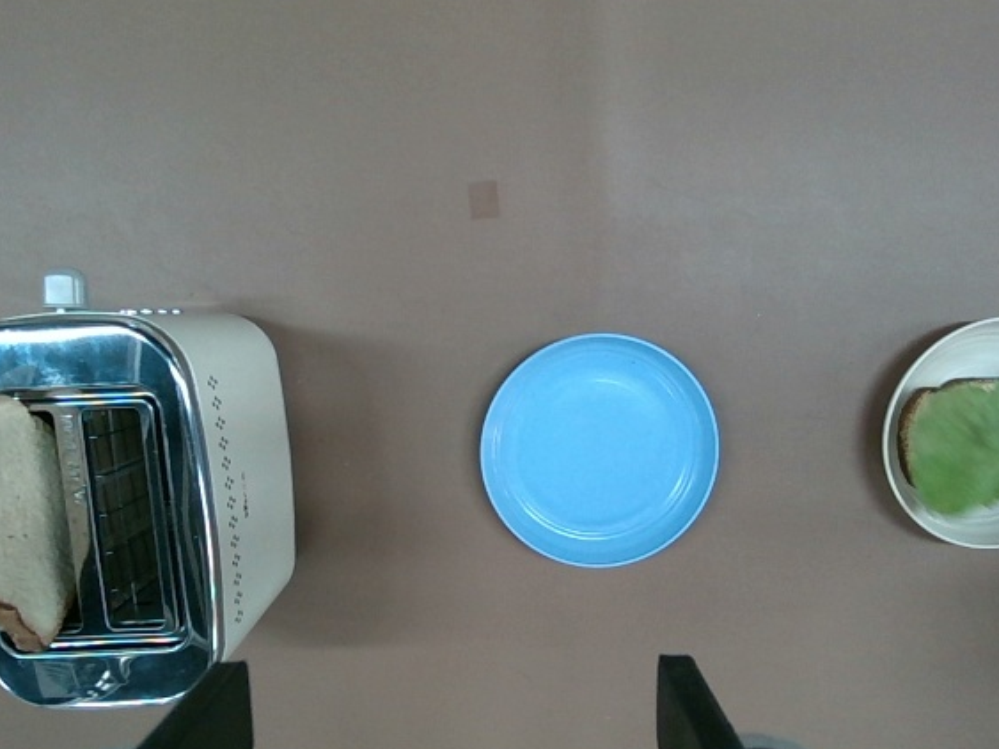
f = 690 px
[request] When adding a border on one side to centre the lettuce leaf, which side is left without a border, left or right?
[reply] left
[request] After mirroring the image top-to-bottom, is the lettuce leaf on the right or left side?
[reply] right
